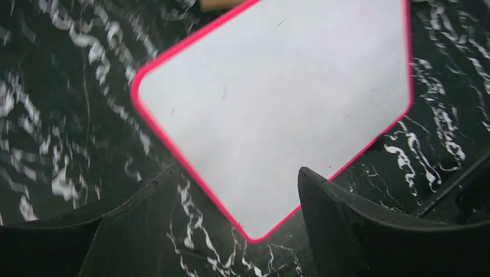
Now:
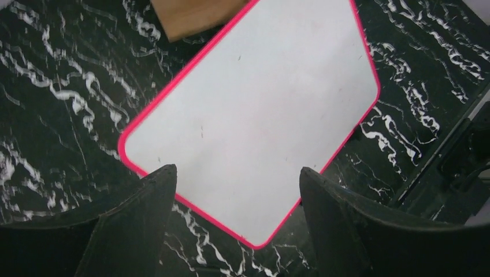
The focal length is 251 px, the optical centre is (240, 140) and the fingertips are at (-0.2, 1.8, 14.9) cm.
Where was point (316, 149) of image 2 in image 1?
[336, 147]
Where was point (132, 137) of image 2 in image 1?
[149, 77]
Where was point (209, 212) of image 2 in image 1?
[212, 187]
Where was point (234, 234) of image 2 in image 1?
[232, 220]
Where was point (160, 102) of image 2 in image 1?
[185, 47]
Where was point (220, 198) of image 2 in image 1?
[228, 174]
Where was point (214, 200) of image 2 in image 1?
[221, 174]
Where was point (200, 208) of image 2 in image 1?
[204, 180]
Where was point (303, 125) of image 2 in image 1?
[329, 116]
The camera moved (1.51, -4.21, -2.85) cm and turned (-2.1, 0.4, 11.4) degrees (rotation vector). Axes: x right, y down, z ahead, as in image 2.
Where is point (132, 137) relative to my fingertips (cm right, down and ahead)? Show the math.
In image 1: (149, 77)
Lens distortion: small
Corrected for the turn = (149, 77) rotated by (2.1, -0.4, -11.4) degrees = (135, 87)
Disparity in y = 87 - 137 = -50 px
Pixels from centre = 87 - 140 = -53 px
Depth = (focal length * move down - pixels from centre * move ahead) / disparity = (251 * (-4.21) - (-53) * (-2.85)) / (-50) = (-1056.71 - 151.05) / (-50) = -1207.76 / (-50) = 24.2 cm
Right of the camera = (x - centre x) * depth / focal length = (132 - 240) * 24.2 / 251 = -10.4 cm
Down from the camera = (y - centre y) * depth / focal length = (137 - 140) * 24.2 / 251 = -0.3 cm
Offset = (right, down, depth) - fingertips = (-10.4, -0.3, 24.2) - (-0.2, 1.8, 14.9) = (-10.2, -2.1, 9.3) cm
If I closed now, would that point be between the fingertips? no
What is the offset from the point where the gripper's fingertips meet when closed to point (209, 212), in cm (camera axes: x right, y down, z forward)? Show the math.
In image 1: (212, 187)
Lens distortion: small
Corrected for the turn = (212, 187) rotated by (2.1, -0.4, -11.4) degrees = (219, 182)
Disparity in y = 182 - 212 = -30 px
Pixels from centre = 182 - 140 = 42 px
Depth = (focal length * move down - pixels from centre * move ahead) / disparity = (251 * (-4.21) - 42 * (-2.85)) / (-30) = (-1056.71 - (-119.7)) / (-30) = -937.01 / (-30) = 31.2 cm
Right of the camera = (x - centre x) * depth / focal length = (209 - 240) * 31.2 / 251 = -3.9 cm
Down from the camera = (y - centre y) * depth / focal length = (212 - 140) * 31.2 / 251 = 8.9 cm
Offset = (right, down, depth) - fingertips = (-3.9, 8.9, 31.2) - (-0.2, 1.8, 14.9) = (-3.7, 7.1, 16.3) cm
If I closed now, would that point be between the fingertips? no
